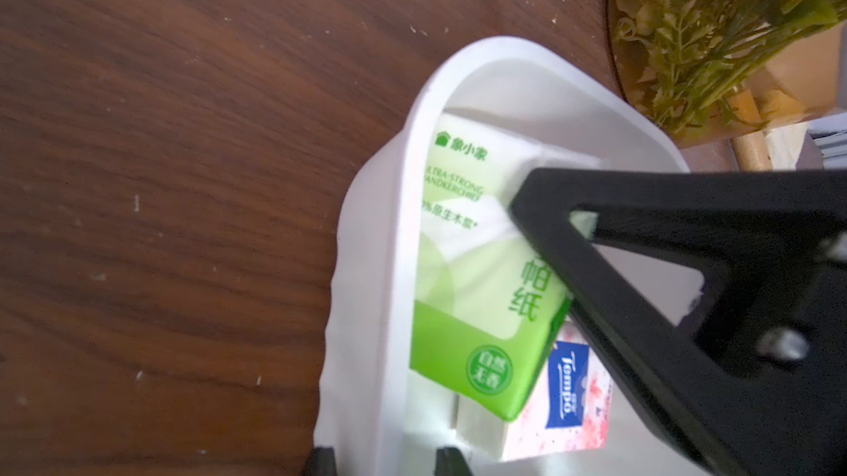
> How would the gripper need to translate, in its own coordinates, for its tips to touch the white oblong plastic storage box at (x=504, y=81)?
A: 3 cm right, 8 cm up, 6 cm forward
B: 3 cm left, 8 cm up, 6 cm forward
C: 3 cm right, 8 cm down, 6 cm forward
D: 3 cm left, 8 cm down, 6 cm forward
A
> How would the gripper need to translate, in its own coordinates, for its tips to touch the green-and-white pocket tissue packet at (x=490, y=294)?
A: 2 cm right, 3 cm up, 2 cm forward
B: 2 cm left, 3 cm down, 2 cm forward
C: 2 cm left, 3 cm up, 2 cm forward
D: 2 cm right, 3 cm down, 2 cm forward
A
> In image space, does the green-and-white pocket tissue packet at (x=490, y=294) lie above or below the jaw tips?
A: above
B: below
A
